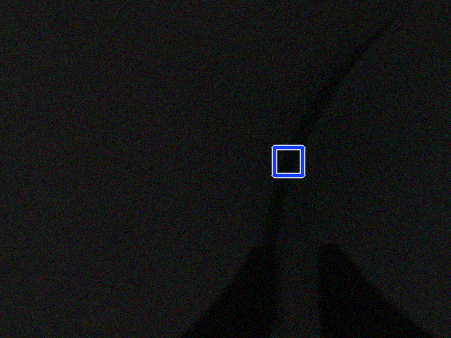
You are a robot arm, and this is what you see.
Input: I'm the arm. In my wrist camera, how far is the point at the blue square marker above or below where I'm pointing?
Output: Up by 1.7 cm
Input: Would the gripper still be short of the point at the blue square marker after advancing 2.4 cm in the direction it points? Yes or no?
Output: Yes
